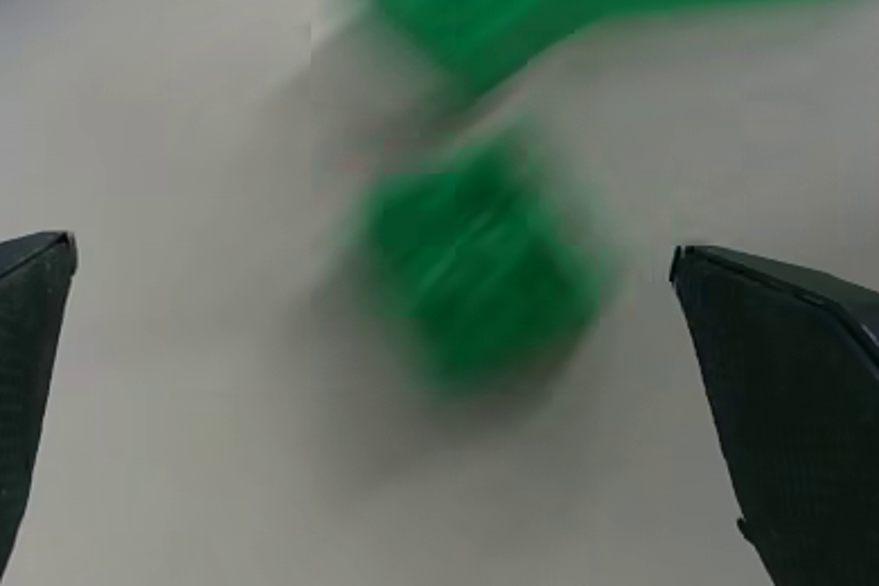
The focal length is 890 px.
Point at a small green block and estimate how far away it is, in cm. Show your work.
Location: (478, 264)
Edges: (395, 310), (550, 213)
Apparent size = sqrt((550 - 395)^2 + (310 - 213)^2) = 183 px
Actual size: about 3.1 cm
Distance from the camera = focal length * actual size / apparent size = 890 * 3.1 / 183 = 15.1 cm
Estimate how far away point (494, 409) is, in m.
0.137
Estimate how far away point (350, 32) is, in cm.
18.6
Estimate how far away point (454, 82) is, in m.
0.170
